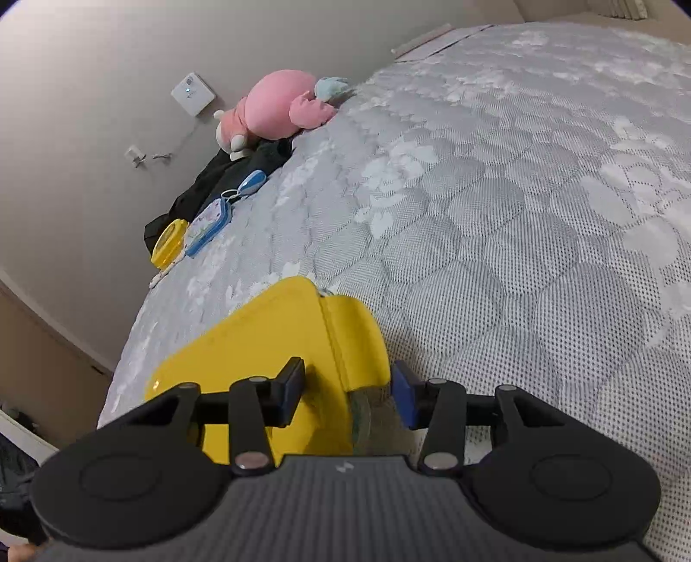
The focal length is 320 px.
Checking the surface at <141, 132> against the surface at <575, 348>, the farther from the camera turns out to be the surface at <141, 132>.
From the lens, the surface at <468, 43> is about 65.9 centimeters away.
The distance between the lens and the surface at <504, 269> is 20.5 centimeters.
